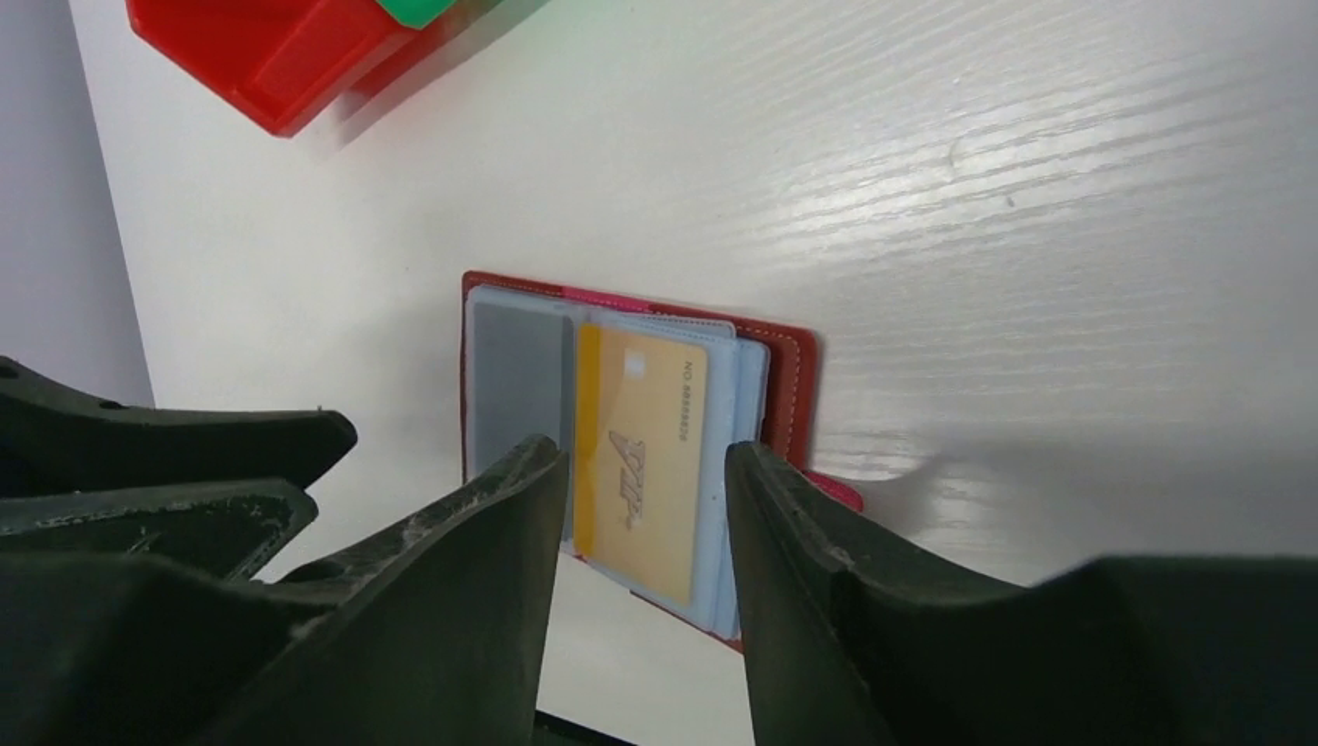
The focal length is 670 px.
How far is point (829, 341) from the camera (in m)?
0.187
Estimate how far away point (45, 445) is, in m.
0.215
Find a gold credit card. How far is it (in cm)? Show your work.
Location: (642, 373)
Endpoints: (627, 575), (644, 334)
Span in the image = sqrt((644 - 627)**2 + (575 - 334)**2) = 242 px
Actual span ~ 8.6 cm
Depth = focal length * actual span / span in the image = 670 * 8.6 / 242 = 23.8 cm
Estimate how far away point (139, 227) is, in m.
0.571
